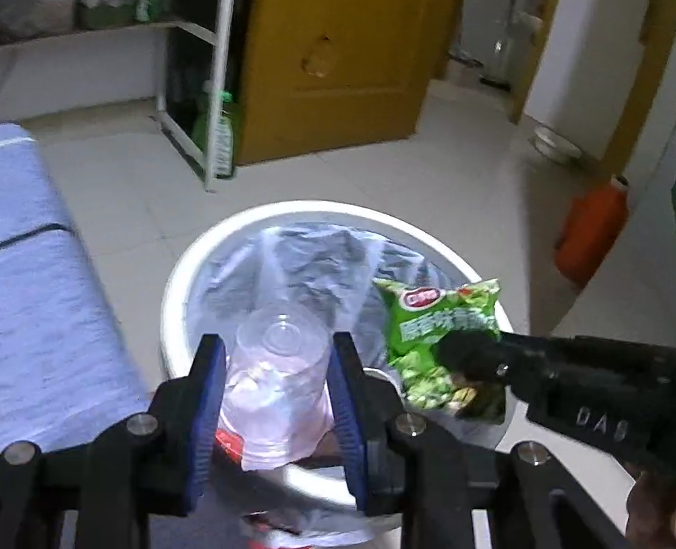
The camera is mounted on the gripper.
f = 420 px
The direct distance between the orange container @ [589, 225] and the white trash bin @ [210, 240] works out to 106 centimetres.
The depth gap between the point at [388, 186] and the farther point at [498, 145] is 61 centimetres.
The distance of the point at [388, 186] from the point at [240, 448] is about 119 centimetres.
A straight line from the point at [248, 106] to the point at [299, 176] would be 26 centimetres long.
The camera sees the white trash bin @ [210, 240] at a depth of 28 centimetres.
The z-distance from the camera to the orange container @ [589, 225] is 99 centimetres.
